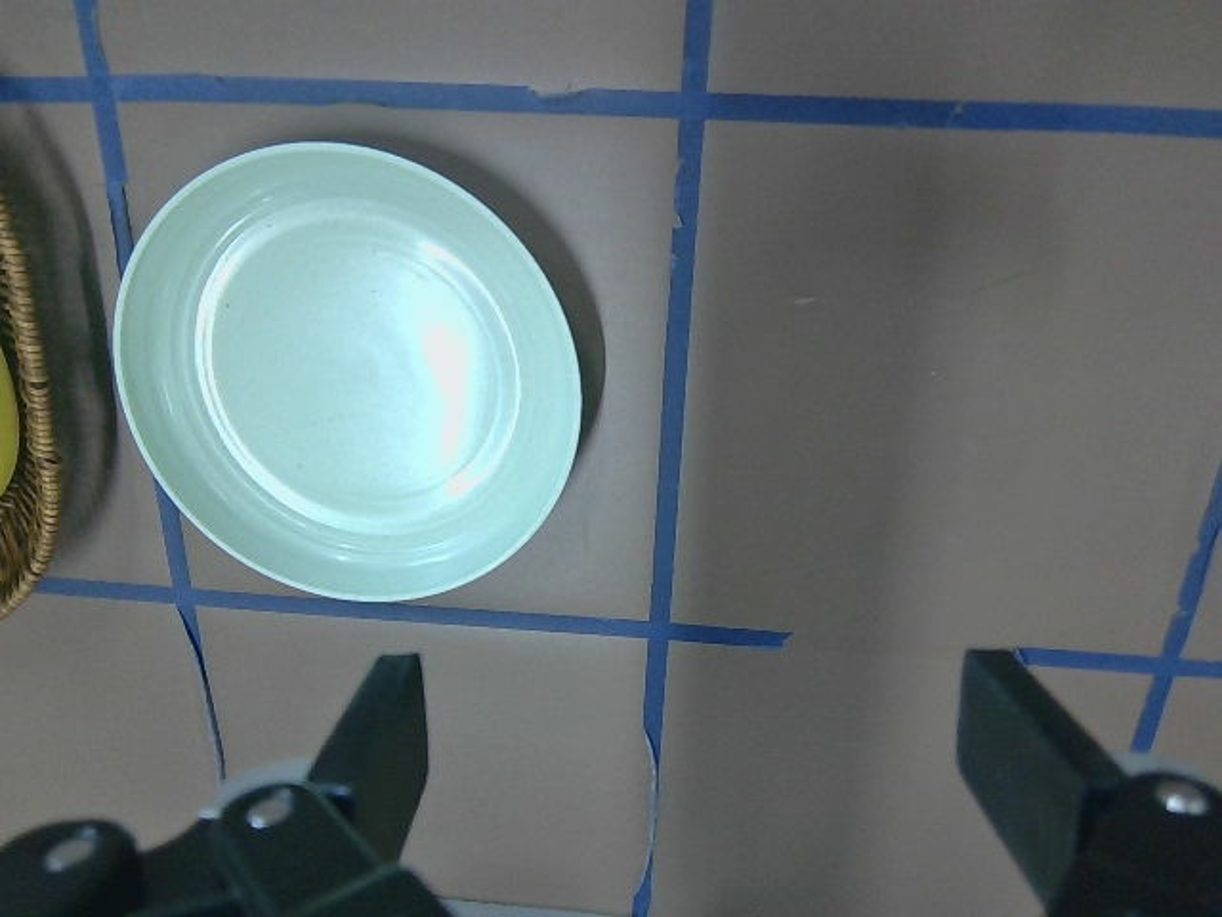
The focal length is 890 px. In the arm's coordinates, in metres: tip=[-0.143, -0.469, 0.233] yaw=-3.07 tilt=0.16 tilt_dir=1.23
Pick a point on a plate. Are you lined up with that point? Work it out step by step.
Plate: at (346, 362)
Spot straight below the gripper: (698, 354)
Error right in the image ≈ -0.153 m
Error up in the image ≈ -0.002 m
Image right, in the arm's axes = (cos(yaw), sin(yaw)) = (cos(-3.07), sin(-3.07)) = (-0.997, -0.072)
Image up, in the arm's axes = (-sin(yaw), cos(yaw)) = (0.072, -0.997)
Move = error right × image right + error up × image up = -0.153 × (-0.997, -0.072) + (-0.002) × (0.072, -0.997) = (0.152, 0.013) m
Goal = tip + move = (-0.143, -0.469) + (0.152, 0.013) = (0.009, -0.456) m
Length of the move = √(0.152² + 0.013²) = 0.153 m
Lined up (within 0.02 m)? 0.153 ≥ 0.02, so no
